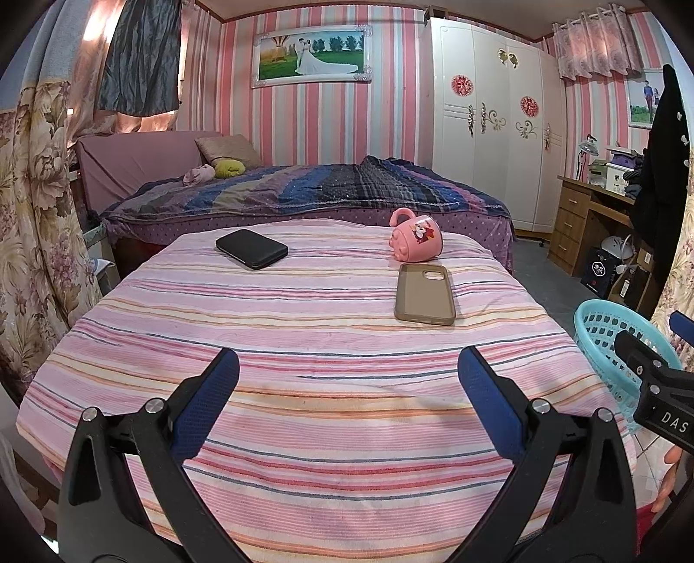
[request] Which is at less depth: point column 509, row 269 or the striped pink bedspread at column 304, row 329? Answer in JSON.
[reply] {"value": "striped pink bedspread at column 304, row 329"}
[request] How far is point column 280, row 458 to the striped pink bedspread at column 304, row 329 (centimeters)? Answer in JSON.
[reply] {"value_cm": 15.5}
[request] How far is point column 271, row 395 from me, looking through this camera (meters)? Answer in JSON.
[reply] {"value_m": 0.206}
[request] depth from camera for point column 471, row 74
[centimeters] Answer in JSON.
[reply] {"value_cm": 172.6}
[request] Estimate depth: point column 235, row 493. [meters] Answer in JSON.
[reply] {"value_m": 0.121}
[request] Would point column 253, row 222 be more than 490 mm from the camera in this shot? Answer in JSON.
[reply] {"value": true}
